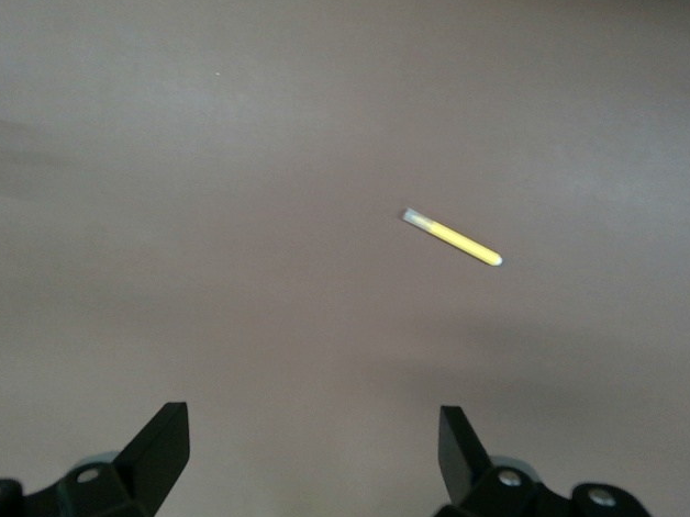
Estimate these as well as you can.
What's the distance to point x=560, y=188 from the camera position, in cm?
about 52.2 cm
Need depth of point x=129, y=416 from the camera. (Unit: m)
about 0.586 m
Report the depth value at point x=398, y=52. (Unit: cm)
about 50.3 cm
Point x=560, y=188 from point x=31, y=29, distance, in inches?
about 26.4 in
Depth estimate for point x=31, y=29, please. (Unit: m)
about 0.510 m
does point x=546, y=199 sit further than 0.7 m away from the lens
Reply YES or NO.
NO
